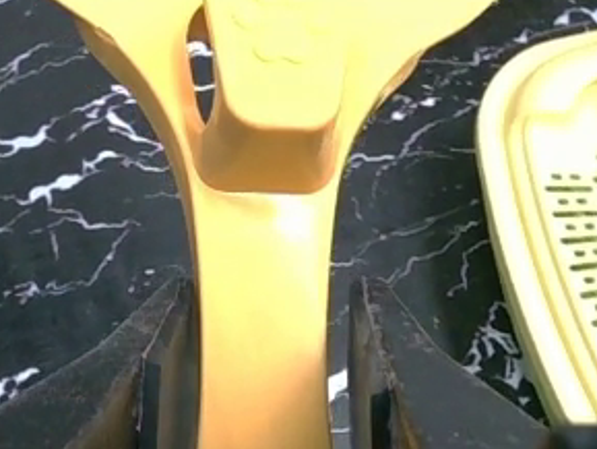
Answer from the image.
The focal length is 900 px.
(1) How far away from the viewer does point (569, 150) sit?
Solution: approximately 42.3 centimetres
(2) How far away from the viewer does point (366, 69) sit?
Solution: approximately 14.1 centimetres
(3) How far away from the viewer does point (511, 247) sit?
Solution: approximately 40.8 centimetres
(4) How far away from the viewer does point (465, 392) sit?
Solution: approximately 9.5 centimetres
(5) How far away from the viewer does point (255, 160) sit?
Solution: approximately 12.0 centimetres
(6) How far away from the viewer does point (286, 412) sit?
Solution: approximately 12.2 centimetres
